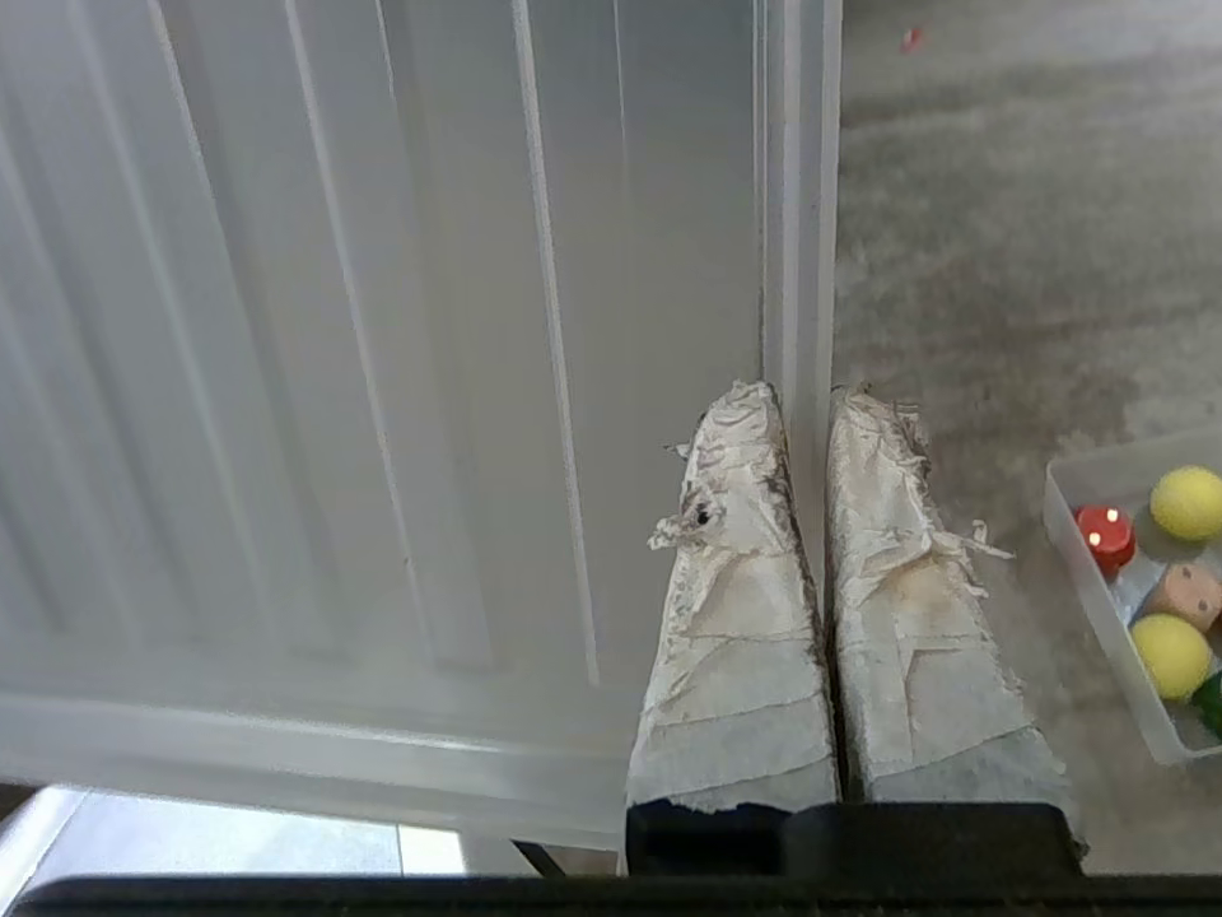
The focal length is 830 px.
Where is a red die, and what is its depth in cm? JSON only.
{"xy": [1104, 524], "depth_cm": 71.7}
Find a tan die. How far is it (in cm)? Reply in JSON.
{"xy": [1189, 594], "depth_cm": 67.8}
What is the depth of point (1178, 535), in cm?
73.8
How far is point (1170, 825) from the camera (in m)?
0.633
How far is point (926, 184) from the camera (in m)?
1.060
